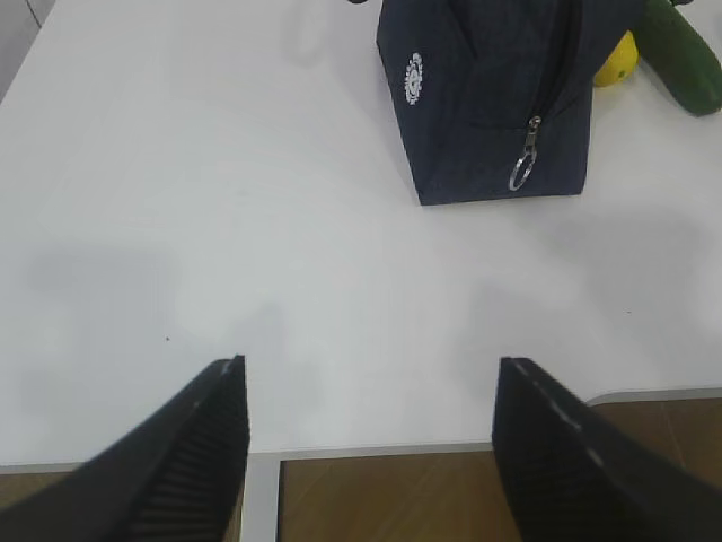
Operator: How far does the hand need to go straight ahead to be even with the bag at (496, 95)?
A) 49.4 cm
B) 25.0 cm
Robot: B) 25.0 cm
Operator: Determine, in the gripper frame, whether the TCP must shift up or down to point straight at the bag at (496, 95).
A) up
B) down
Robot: A) up
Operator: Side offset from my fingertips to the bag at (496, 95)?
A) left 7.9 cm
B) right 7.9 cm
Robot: B) right 7.9 cm
